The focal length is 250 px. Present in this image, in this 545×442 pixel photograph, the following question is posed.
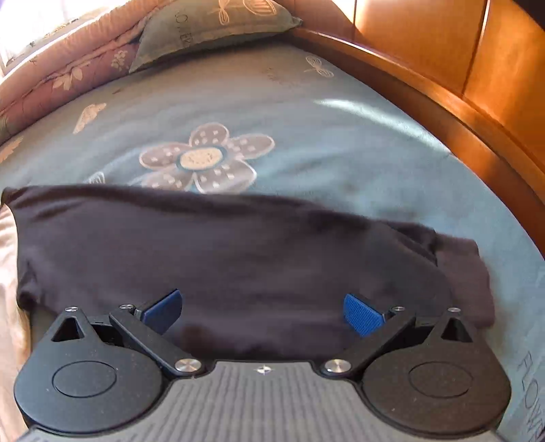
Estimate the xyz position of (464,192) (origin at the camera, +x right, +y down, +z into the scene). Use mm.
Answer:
(220, -45, 210)

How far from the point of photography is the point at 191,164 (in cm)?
26.3

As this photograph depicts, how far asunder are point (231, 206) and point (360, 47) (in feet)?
1.31

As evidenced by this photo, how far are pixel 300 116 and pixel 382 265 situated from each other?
23.3 cm

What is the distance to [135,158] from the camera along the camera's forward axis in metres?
0.28

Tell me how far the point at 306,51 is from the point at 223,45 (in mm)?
211

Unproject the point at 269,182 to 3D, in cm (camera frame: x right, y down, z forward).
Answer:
(0.6, -4.7, 23.1)

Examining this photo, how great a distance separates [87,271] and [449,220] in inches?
12.97

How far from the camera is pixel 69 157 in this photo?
1.011 feet

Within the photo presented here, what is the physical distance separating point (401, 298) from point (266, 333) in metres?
0.09

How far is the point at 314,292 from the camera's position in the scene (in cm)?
15.3

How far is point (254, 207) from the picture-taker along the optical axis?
199mm

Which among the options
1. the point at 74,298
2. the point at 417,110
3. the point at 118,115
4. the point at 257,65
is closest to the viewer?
the point at 74,298

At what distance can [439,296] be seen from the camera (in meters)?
0.13

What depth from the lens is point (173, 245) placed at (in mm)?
189

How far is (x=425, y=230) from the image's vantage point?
0.528ft

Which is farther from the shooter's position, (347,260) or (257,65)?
(257,65)

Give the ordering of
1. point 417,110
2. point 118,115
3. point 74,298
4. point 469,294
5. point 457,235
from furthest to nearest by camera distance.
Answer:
point 118,115 > point 417,110 > point 457,235 > point 74,298 > point 469,294

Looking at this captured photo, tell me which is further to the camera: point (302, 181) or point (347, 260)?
point (302, 181)

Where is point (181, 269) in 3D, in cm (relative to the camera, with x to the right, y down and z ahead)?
(-5.9, 2.6, 17.5)

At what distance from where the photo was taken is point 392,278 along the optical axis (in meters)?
0.15

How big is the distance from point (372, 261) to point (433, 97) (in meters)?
0.27

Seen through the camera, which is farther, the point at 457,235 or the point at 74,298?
the point at 457,235
